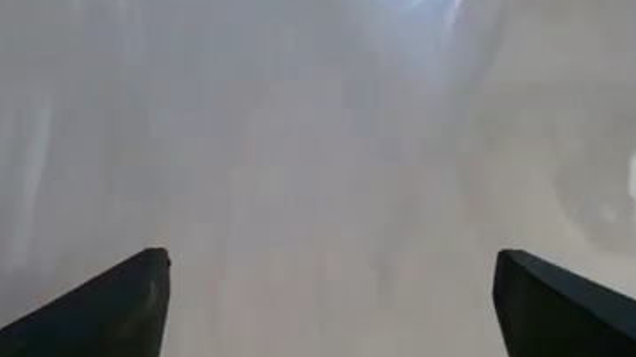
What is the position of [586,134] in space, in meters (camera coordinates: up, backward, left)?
(0.020, -0.274, -0.120)

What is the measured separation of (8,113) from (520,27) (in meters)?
0.266

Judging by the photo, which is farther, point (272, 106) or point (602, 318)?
point (272, 106)

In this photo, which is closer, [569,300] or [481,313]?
[569,300]

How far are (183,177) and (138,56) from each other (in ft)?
0.257

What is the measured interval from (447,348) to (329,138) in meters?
0.097

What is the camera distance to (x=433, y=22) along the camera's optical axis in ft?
1.054

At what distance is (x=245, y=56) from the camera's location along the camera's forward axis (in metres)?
0.273

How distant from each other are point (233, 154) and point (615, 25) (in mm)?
249

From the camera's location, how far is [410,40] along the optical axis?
1.001 ft

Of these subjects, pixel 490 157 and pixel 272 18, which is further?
pixel 272 18

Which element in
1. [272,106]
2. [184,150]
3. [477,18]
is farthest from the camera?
[477,18]

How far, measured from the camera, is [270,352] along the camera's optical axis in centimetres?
17.4

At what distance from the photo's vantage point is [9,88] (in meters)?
0.232

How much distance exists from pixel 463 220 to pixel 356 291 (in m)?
0.056

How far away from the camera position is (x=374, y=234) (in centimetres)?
21.3

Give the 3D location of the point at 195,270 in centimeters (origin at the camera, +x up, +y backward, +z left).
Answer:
(-3.0, -18.9, 4.1)

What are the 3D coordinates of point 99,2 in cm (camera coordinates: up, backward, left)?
(9.0, -28.4, 11.2)

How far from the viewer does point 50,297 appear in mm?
172

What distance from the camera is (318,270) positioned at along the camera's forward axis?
7.78 inches

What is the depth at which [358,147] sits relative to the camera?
243 millimetres

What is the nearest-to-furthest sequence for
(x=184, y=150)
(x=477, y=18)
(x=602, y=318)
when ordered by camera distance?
(x=602, y=318), (x=184, y=150), (x=477, y=18)

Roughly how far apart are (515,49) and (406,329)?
0.188m
